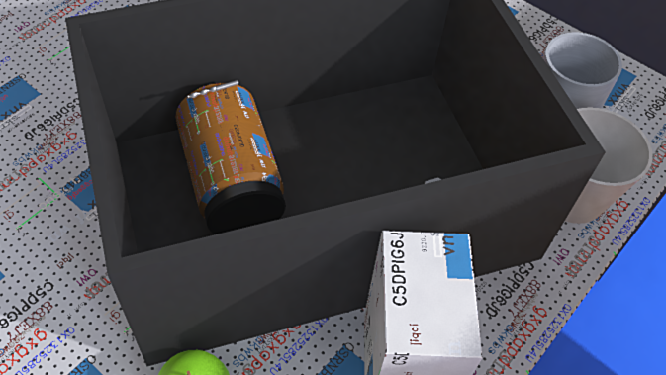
How far do you reckon the jar at x=230, y=159 is from the box at x=420, y=328 in mm?
248 mm
Depth to the jar at x=230, y=159, please. (in mm)
650 mm
Distance of the box at x=420, y=328 from camera < 1000 mm? True or false?
true
